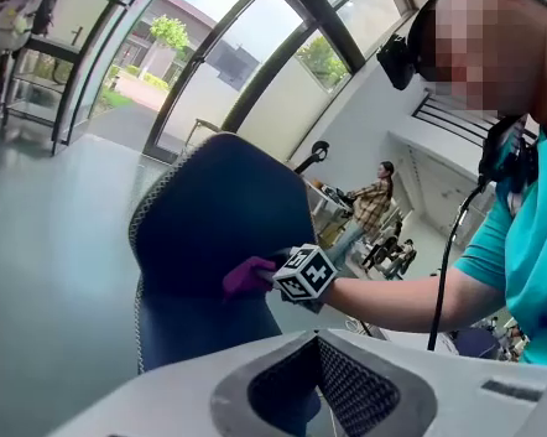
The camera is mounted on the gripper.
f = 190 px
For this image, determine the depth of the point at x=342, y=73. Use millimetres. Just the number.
2334
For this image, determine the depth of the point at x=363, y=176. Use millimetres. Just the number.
3257
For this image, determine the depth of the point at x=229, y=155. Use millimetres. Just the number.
387
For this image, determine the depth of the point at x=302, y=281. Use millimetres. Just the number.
295
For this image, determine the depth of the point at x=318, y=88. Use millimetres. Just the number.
2378
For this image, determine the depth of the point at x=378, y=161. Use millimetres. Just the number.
3173
